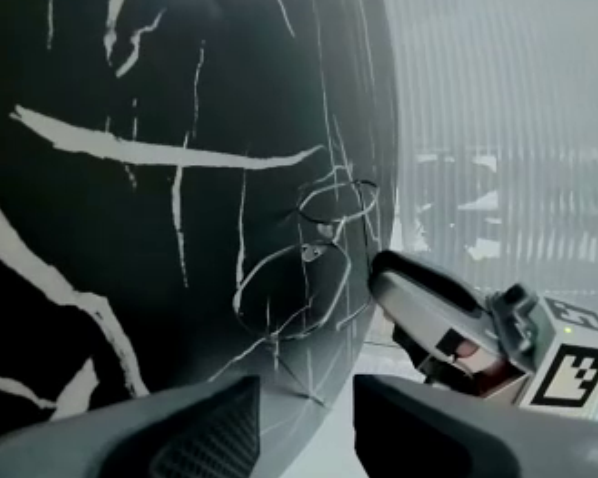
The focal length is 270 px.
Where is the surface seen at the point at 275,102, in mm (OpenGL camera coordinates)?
(-13, 76, -144)

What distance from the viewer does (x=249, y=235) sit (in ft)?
0.427

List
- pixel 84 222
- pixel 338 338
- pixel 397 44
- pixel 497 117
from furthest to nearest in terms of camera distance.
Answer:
pixel 397 44 → pixel 497 117 → pixel 338 338 → pixel 84 222

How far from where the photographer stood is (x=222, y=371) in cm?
11.4

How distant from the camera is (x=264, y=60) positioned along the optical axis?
13.3 cm

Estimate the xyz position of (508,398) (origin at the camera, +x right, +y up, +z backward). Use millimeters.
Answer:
(149, -114, -148)

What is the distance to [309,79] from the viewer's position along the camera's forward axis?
0.589 feet

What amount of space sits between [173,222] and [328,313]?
0.160 m

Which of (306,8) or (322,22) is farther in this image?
(322,22)

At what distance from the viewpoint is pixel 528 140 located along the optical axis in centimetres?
46.1

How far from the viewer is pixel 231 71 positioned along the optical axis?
11.3cm

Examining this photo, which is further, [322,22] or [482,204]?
[482,204]

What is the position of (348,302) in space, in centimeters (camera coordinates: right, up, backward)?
(4.9, -6.4, -26.9)

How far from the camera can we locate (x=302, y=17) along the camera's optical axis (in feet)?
0.548

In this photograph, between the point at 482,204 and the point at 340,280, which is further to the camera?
the point at 482,204

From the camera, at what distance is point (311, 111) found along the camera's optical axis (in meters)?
0.184

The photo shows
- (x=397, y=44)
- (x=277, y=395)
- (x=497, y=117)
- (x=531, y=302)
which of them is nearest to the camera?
(x=277, y=395)

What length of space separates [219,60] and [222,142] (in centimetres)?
3.7

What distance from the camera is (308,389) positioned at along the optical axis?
0.192 meters

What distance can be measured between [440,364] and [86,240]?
240mm

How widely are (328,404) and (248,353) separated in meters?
0.150

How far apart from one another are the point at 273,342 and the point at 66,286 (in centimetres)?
11.1

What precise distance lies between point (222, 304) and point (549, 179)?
672 mm
